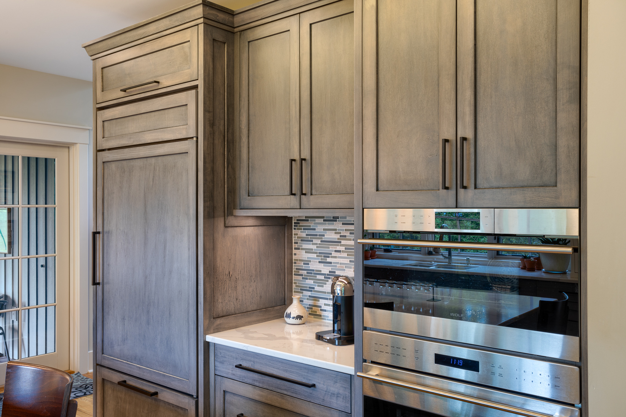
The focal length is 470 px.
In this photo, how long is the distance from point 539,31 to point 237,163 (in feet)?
4.72

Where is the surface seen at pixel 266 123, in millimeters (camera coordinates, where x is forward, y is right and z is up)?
(2217, -222, 403)

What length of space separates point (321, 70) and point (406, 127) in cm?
60

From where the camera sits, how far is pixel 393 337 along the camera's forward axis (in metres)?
1.62

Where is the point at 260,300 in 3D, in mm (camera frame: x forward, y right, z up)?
(2490, -278, -490)

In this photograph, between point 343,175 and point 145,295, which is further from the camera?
point 145,295

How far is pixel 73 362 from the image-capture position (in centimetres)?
425

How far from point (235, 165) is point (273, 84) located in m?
0.44

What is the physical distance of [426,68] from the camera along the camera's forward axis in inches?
61.3

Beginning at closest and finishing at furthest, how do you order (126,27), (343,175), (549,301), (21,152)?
(549,301) → (343,175) → (126,27) → (21,152)

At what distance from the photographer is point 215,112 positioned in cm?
225

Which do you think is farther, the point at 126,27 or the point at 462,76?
the point at 126,27

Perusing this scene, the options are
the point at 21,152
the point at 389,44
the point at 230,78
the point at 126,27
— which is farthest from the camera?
the point at 21,152

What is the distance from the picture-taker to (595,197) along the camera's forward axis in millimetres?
1245

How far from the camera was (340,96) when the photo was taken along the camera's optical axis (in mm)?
1966

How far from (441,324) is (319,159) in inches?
34.5

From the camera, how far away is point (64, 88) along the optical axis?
4.14 metres

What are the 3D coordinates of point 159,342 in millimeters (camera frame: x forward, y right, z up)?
(2398, -785, -684)

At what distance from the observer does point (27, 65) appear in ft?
12.5

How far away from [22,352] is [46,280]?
24.0 inches

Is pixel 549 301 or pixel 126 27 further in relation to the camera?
pixel 126 27

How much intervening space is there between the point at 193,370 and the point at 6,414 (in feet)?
2.63

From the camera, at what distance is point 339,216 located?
8.11 ft
